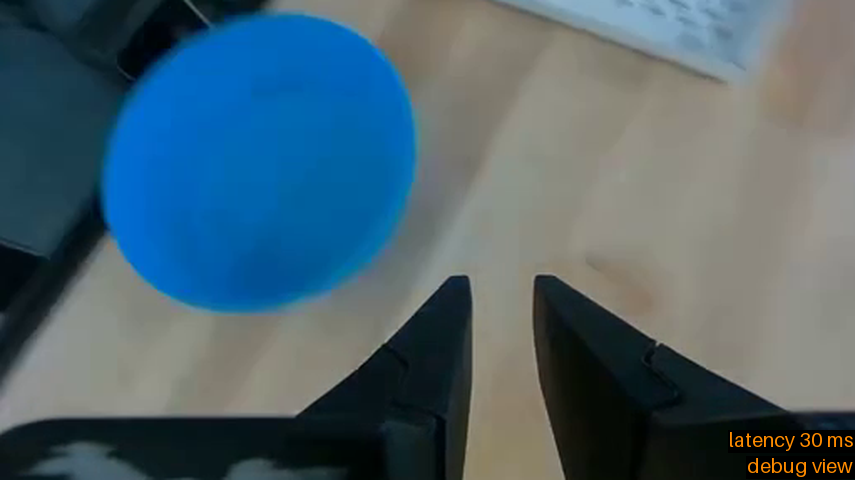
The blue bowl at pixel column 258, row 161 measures 11.6 centimeters across.
